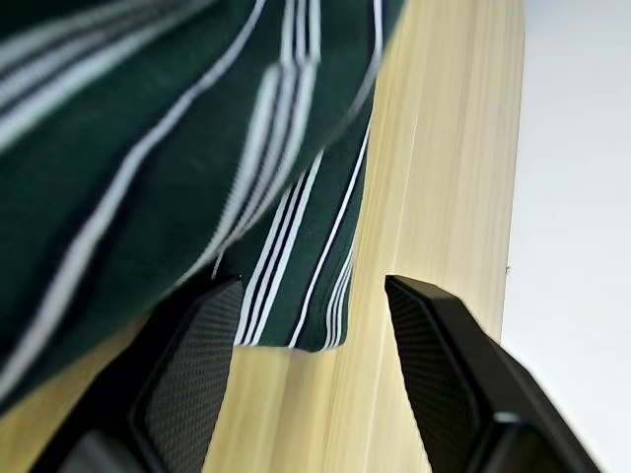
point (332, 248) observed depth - 14.0 cm
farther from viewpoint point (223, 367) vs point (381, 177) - point (381, 177)
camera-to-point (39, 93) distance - 6.9 cm
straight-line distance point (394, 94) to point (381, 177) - 6.3 cm
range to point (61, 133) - 7.3 cm
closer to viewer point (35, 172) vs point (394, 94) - point (35, 172)
